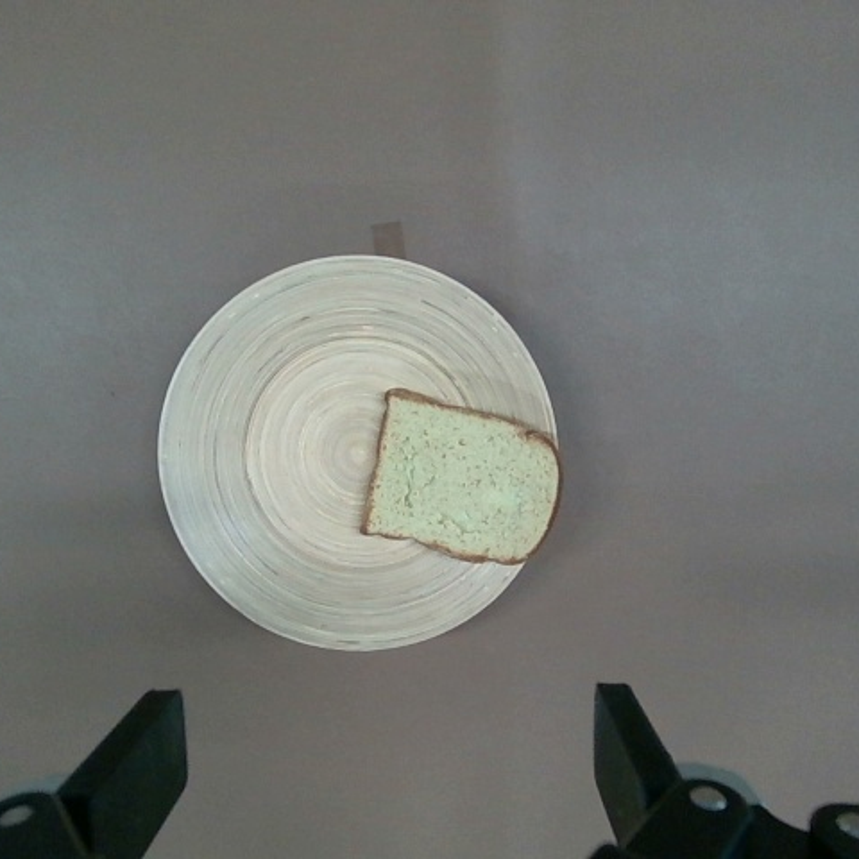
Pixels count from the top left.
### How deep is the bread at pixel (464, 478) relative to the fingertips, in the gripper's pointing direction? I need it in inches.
Around 14 inches forward.

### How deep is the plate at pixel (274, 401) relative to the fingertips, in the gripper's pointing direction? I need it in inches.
Around 15 inches forward.

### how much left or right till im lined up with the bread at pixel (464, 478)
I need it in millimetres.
Best guess: 30 millimetres to the right.

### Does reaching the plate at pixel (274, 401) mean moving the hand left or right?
Hmm, left.

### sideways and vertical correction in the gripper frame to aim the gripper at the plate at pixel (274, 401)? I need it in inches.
Shift 5 inches to the left and 2 inches up.

